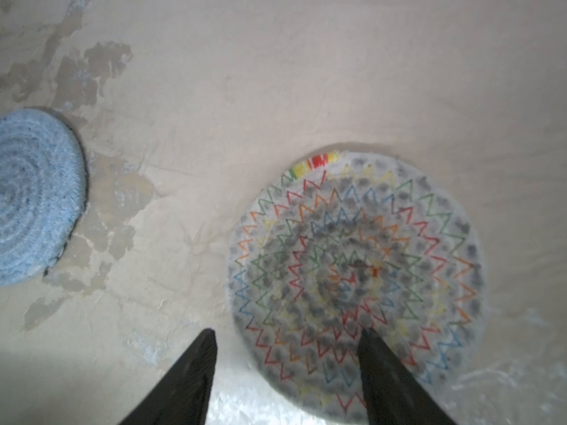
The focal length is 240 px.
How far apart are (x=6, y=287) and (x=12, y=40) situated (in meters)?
0.164

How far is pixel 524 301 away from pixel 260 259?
105 millimetres

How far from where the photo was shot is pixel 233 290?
0.114 metres

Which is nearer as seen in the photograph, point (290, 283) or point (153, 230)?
point (290, 283)

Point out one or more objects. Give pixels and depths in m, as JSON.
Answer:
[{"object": "counter", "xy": [319, 73], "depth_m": 0.117}, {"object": "white-grey woven coaster", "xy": [356, 275], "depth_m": 0.101}]

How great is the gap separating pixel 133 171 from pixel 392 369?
0.151 metres

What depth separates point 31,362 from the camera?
0.145 m

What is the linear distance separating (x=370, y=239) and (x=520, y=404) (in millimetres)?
77

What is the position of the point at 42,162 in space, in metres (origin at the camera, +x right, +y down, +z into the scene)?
(-0.148, -0.029, 0.149)

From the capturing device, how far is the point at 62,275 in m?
0.145

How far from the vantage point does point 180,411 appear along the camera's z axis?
0.218 feet

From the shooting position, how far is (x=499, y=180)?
9.5 cm

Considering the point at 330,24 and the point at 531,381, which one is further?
the point at 330,24

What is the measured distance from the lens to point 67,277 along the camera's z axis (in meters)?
0.144

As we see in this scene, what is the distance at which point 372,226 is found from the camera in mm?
100

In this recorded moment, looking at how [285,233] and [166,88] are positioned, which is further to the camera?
[166,88]

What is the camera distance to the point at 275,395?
0.109 metres

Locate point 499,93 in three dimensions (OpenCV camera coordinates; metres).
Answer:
(0.090, -0.046, 0.097)
